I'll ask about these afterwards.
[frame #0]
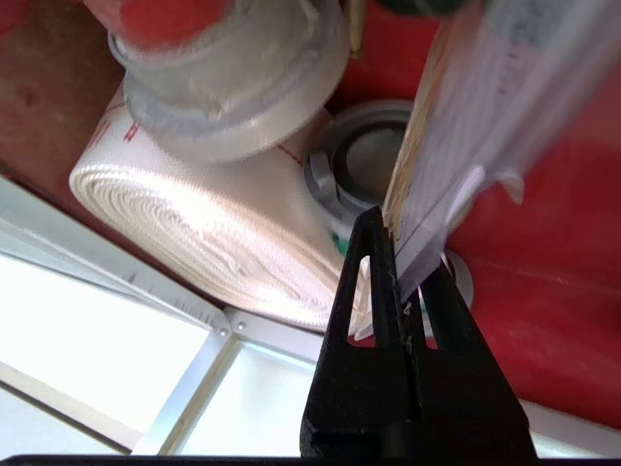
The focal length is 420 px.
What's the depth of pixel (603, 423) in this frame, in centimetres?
36.9 cm.
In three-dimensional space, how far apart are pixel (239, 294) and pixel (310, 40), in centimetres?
31.8 cm.
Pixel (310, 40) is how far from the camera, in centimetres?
16.8 cm.
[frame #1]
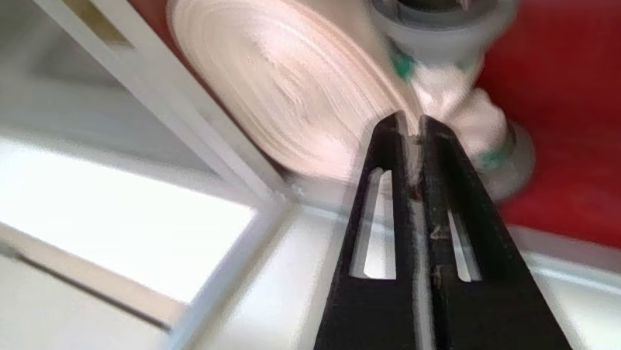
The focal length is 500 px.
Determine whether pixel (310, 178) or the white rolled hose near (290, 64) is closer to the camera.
The white rolled hose near (290, 64).
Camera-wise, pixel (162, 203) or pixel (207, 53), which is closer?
Pixel (207, 53).
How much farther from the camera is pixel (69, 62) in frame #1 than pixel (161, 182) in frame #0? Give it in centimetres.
24.8 cm.
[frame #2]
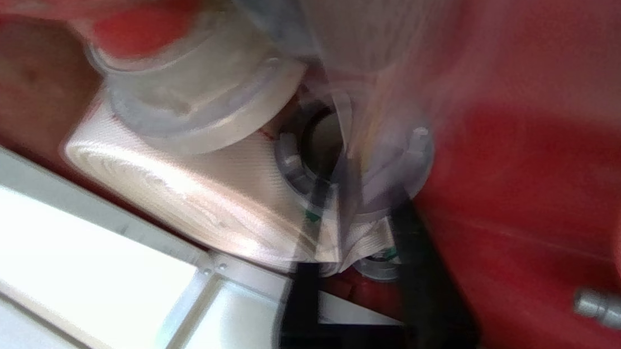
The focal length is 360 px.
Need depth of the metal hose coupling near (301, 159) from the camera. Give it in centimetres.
23.8 cm.
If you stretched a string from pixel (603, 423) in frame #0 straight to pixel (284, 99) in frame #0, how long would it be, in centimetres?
42.1 cm.
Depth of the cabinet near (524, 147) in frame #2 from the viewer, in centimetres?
28.7 cm.
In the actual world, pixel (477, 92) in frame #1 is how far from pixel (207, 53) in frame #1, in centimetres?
25.4 cm.
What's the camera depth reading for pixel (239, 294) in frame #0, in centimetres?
44.4 cm.
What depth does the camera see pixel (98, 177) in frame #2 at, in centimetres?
30.3 cm.
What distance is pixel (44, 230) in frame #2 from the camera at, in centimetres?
66.3 cm.
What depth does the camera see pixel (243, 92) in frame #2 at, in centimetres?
15.5 cm.
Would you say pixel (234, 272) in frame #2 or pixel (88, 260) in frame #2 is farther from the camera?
Pixel (88, 260) in frame #2.
